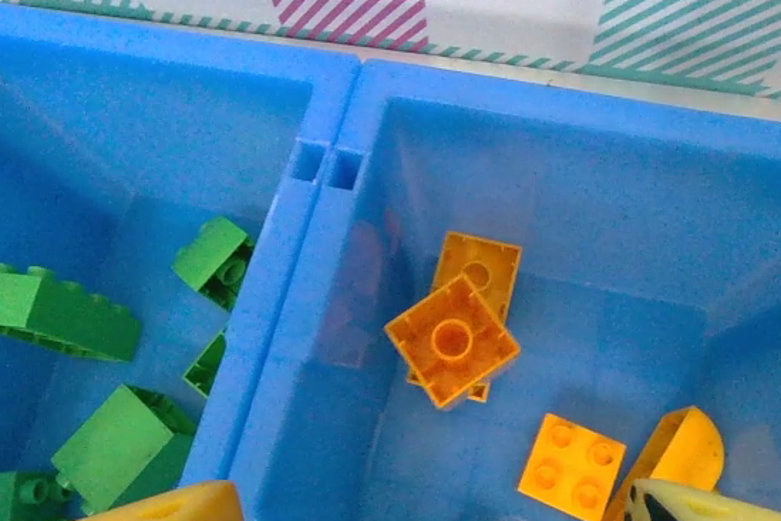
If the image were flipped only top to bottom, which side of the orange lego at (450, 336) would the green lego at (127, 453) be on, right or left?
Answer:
left
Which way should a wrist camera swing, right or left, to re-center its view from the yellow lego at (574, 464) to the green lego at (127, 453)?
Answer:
left
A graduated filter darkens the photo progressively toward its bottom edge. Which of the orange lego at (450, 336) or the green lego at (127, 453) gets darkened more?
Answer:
the green lego
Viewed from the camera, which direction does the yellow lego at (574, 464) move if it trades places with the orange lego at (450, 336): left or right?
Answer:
left
